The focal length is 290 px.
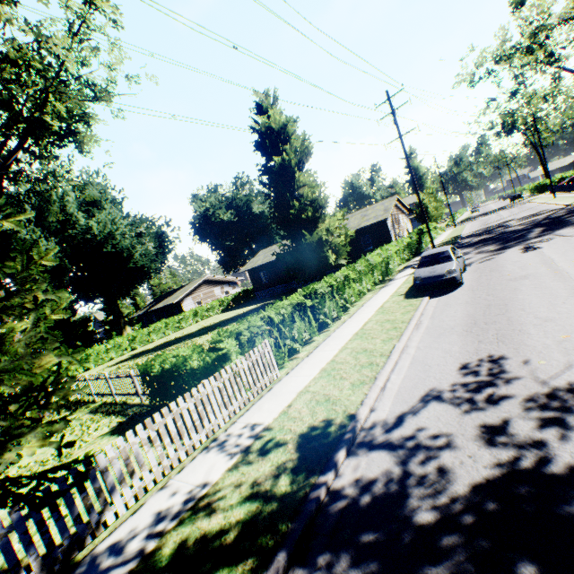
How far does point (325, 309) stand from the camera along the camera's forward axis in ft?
42.6

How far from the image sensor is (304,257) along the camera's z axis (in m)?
29.4

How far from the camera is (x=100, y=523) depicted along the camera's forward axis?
4.94 meters

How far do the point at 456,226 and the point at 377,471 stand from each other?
186 feet

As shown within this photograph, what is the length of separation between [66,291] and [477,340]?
9.17 m

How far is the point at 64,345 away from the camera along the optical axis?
4.38m

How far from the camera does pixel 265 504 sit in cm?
426

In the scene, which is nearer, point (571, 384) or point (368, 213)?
point (571, 384)

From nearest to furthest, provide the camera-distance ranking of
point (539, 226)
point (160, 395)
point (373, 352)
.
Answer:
point (373, 352), point (160, 395), point (539, 226)

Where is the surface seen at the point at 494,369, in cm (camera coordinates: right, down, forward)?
(419, 167, 579)

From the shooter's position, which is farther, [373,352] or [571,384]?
[373,352]

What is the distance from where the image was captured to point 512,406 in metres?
4.66

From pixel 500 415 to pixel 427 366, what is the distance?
7.52 feet

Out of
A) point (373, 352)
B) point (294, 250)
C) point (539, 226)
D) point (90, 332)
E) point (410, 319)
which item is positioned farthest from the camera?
point (90, 332)

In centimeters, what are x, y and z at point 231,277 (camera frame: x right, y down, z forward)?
(-892, -152, 4644)

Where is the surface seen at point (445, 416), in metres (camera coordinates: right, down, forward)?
(2.74, 2.24, 4.96)

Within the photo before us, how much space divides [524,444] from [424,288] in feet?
31.4

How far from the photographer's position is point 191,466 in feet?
19.3

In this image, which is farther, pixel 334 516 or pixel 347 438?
pixel 347 438

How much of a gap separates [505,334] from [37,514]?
985cm

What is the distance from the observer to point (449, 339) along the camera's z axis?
7.84 meters

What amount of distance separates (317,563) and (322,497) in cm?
85

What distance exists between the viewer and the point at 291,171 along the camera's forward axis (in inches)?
1096
